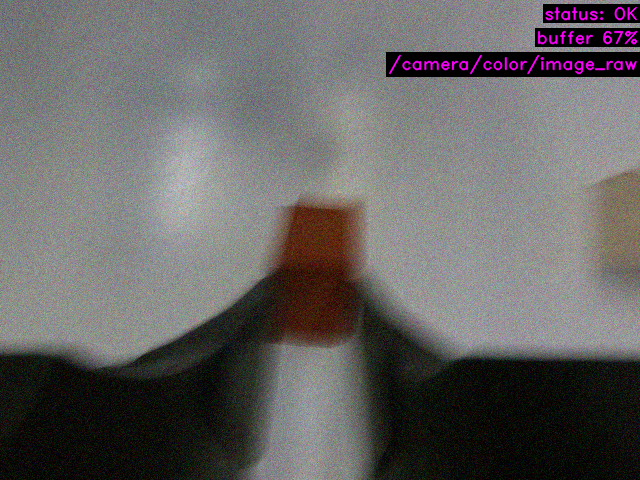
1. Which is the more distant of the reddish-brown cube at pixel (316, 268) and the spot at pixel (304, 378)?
the spot at pixel (304, 378)
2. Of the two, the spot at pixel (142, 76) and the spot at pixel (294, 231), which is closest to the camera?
the spot at pixel (294, 231)
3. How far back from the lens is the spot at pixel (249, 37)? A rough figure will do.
roughly 13 in
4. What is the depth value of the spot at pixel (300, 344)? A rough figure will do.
roughly 12 in
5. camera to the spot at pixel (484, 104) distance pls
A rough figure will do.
roughly 13 in
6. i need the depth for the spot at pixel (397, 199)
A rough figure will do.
roughly 12 in
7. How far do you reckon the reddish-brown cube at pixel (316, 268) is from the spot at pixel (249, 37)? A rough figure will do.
roughly 10 in
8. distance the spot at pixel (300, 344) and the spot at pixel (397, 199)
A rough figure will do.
roughly 5 in
